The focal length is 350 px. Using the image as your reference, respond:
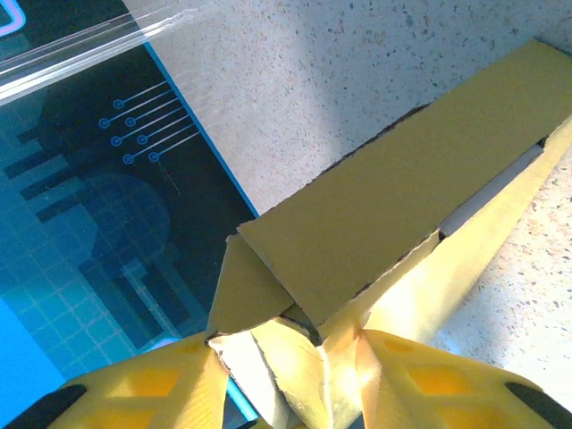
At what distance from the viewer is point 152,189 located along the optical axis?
627 mm

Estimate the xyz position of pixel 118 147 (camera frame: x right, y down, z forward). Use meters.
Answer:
(-0.298, -0.124, 0.614)

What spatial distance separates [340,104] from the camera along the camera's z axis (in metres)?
0.244

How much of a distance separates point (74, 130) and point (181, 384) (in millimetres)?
658

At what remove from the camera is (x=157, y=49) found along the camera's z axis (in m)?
0.551

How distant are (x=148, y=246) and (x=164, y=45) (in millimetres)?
329

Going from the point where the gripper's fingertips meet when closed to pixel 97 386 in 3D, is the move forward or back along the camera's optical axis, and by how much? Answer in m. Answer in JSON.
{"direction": "back", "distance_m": 0.030}

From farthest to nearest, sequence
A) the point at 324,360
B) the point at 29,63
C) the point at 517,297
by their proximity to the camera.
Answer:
the point at 29,63, the point at 517,297, the point at 324,360

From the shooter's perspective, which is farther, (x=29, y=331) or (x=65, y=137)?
(x=65, y=137)

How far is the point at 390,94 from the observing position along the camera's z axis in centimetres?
20.1

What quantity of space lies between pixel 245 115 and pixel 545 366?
0.352 meters

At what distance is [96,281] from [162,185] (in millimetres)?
198

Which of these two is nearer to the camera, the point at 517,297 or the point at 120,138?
the point at 517,297

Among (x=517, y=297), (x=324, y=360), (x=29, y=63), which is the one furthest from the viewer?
(x=29, y=63)

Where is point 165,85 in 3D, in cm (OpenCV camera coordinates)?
(-22.6, -24.7, 64.7)

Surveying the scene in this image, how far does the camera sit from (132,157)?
62.0 centimetres

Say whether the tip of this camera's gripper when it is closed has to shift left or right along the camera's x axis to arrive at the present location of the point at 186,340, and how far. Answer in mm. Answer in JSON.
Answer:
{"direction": "left", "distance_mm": 25}

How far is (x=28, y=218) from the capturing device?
564 mm

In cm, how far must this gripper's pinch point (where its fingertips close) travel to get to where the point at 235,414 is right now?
64.3

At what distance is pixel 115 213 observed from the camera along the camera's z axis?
605mm

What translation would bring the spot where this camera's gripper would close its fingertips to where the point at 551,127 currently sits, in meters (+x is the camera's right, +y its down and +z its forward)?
(0.077, -0.061, 0.009)

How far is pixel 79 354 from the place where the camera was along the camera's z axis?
57.1 centimetres

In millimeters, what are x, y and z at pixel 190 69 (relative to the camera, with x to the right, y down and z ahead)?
(-130, -200, 468)

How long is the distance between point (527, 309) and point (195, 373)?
213 millimetres

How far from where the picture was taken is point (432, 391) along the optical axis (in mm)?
72

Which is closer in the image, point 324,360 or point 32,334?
point 324,360

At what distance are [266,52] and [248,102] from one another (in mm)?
93
